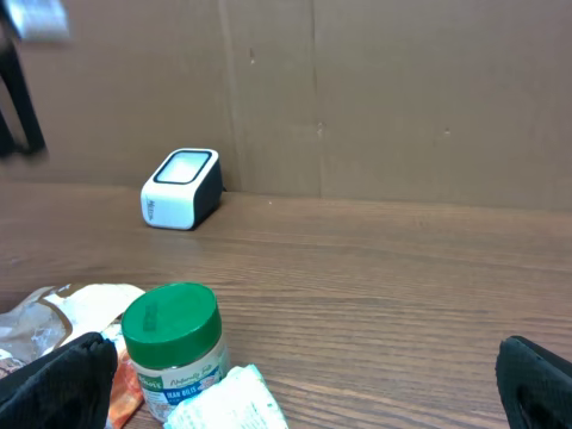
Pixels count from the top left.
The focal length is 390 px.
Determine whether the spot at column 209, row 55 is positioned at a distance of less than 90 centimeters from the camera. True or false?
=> true
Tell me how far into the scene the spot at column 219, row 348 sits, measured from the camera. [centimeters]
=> Approximately 28.4 centimeters.
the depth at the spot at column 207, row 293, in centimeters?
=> The depth is 29.1 centimeters.
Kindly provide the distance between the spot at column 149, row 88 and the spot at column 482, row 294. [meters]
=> roughly 0.613 meters
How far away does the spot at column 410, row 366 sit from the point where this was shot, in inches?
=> Close to 12.4 inches.
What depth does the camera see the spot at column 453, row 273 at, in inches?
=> Around 16.9 inches.
